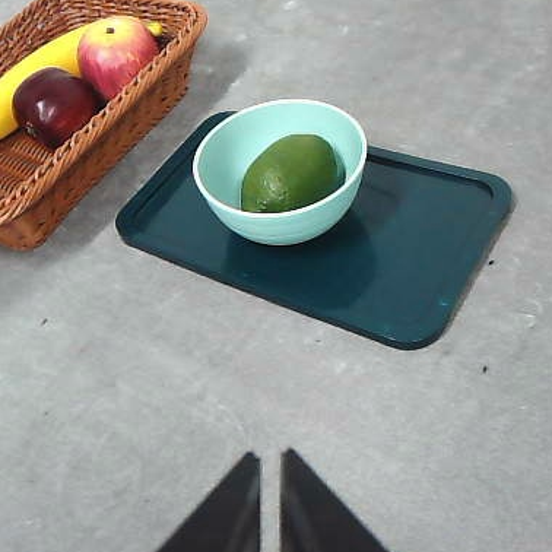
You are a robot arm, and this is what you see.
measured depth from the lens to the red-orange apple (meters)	0.545
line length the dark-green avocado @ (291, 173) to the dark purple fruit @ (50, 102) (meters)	0.223
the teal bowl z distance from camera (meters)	0.467
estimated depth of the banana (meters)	0.570
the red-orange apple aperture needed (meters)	0.069
